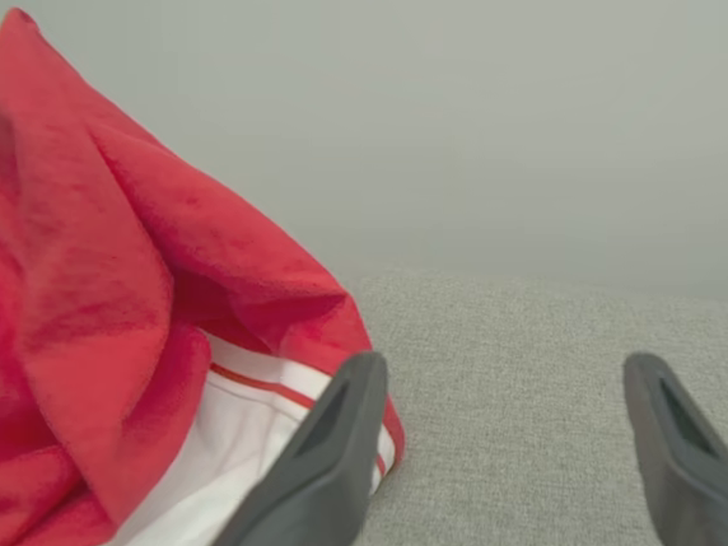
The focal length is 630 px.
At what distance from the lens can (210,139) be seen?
750mm

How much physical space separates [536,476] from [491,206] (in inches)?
19.10

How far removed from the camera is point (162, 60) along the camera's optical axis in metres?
0.725

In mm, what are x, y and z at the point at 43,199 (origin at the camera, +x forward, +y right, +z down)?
(212, -92, -21)

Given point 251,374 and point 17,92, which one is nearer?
point 17,92

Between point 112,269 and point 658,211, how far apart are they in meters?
0.568

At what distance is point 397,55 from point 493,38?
0.096 meters

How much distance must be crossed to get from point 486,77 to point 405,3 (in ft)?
0.330

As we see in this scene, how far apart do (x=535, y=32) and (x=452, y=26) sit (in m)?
0.080

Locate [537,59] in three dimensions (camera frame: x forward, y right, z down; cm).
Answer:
(60.4, 16.6, -20.8)

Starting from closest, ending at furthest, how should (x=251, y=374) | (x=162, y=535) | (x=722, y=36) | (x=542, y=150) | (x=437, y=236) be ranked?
(x=162, y=535)
(x=251, y=374)
(x=722, y=36)
(x=542, y=150)
(x=437, y=236)

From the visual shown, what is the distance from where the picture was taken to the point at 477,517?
0.215 m

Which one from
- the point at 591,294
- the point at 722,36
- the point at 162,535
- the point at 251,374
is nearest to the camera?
the point at 162,535

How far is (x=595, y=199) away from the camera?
64.4 cm

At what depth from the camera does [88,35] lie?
2.416ft

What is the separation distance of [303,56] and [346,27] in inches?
2.17

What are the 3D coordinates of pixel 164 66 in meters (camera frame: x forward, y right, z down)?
(0.726, -0.198, -0.210)

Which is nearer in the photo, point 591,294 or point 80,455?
point 80,455

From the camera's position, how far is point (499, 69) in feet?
2.029

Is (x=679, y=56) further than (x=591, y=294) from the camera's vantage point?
Yes

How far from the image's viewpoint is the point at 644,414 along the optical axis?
3.25 inches

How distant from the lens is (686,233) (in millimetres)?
627

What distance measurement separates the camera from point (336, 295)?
8.60 inches
